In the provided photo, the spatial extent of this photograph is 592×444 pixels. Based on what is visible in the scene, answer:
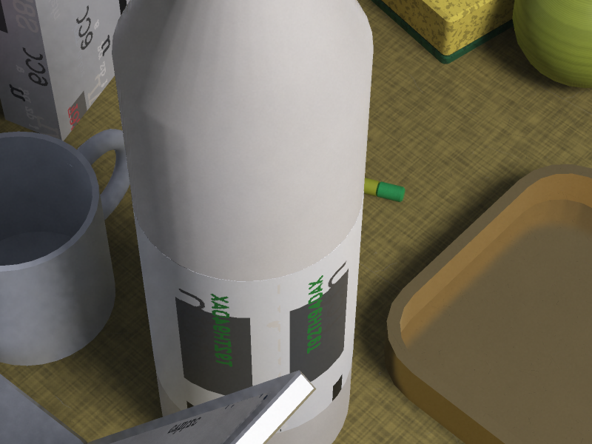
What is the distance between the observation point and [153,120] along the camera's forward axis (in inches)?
18.38

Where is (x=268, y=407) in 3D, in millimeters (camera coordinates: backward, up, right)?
(-443, -57, -8)

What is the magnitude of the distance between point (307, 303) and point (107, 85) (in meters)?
0.29

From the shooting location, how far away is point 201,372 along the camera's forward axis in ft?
1.90

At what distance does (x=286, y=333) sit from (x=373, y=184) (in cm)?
19.8

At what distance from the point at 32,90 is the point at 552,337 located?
0.29 m

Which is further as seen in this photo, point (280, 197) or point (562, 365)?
point (562, 365)

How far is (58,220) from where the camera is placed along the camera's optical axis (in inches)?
28.05

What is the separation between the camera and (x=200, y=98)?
45.5cm

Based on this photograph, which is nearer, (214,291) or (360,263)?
(214,291)

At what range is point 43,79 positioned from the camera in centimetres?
72.6

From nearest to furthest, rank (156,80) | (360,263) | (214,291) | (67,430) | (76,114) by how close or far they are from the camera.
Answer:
1. (156,80)
2. (214,291)
3. (67,430)
4. (360,263)
5. (76,114)

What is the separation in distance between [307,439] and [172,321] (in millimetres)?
103

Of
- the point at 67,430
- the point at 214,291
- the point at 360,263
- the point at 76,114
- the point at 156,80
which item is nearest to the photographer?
the point at 156,80

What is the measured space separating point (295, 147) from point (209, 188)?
34mm

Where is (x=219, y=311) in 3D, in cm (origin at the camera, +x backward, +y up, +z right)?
(-53.9, -3.4, -2.9)

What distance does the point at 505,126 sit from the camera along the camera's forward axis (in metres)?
0.77

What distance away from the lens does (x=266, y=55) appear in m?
0.45

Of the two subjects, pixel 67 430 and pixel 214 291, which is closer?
pixel 214 291

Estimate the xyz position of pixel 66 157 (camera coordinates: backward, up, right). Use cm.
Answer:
(-66.5, 3.0, -10.6)

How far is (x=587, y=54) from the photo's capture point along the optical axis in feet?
2.43

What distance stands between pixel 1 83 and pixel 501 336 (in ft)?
0.94

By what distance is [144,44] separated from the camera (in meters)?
0.46
